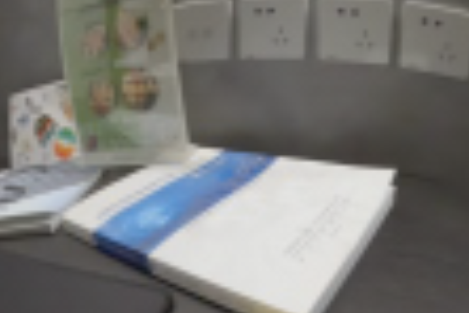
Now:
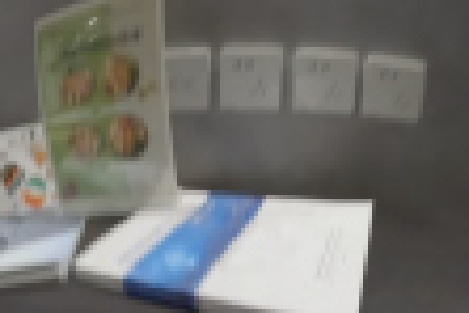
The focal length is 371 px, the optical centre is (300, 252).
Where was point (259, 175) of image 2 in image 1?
[284, 133]
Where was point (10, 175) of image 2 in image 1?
[43, 128]
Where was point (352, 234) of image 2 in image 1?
[359, 205]
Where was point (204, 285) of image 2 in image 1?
[163, 246]
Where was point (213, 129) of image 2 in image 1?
[234, 81]
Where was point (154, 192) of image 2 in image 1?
[165, 146]
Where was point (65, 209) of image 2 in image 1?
[87, 161]
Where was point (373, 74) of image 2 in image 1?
[413, 18]
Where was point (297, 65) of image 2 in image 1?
[323, 8]
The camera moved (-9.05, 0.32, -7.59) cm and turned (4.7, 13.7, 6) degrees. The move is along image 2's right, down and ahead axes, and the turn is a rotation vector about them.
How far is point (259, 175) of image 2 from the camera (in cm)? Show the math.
In image 1: (284, 133)
Lens distortion: too large to triangulate
Depth ≈ 55.1 cm
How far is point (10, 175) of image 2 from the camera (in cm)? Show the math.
In image 1: (43, 128)
Lens distortion: too large to triangulate
Depth ≈ 47.7 cm
